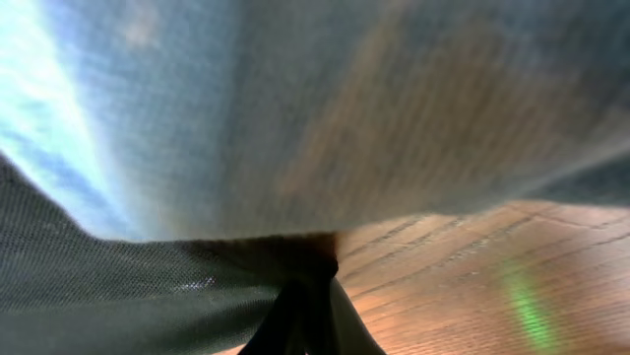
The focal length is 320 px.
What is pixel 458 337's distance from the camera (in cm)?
12.2

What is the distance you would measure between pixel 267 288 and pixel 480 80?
7.9 cm

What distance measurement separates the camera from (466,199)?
0.07m

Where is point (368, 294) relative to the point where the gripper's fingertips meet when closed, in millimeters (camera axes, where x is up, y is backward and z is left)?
(-4, -9, -19)

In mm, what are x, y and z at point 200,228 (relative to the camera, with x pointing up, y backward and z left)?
(-13, -79, 28)

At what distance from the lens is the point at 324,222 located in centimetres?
7.7

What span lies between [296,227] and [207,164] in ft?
0.09

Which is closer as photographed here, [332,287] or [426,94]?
[426,94]

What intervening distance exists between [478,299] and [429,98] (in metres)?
0.07

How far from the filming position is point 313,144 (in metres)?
0.07

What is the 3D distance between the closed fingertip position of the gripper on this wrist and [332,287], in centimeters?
1.6

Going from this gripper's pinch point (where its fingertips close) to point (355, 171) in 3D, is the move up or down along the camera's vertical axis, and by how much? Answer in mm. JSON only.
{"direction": "up", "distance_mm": 36}

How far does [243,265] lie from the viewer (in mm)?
91

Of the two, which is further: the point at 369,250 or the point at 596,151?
the point at 369,250

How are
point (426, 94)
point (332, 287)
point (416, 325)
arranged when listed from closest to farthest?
point (426, 94) → point (332, 287) → point (416, 325)

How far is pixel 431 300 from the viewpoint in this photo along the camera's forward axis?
103 millimetres

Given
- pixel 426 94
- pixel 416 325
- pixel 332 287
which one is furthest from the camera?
pixel 416 325

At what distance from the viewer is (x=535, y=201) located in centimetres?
6.9

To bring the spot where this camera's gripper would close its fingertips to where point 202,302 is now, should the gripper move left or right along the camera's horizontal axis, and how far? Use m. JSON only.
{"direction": "left", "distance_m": 0.034}

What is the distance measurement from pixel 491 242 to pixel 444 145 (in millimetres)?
33

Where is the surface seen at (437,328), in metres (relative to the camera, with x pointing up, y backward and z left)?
(-0.057, -0.118, -0.047)

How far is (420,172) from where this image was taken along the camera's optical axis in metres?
0.07

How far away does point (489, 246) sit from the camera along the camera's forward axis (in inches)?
3.19

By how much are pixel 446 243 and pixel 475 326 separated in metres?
0.06

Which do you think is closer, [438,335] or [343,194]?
[343,194]

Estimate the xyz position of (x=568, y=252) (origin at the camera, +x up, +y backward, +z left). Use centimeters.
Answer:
(-1.9, -8.0, -6.5)
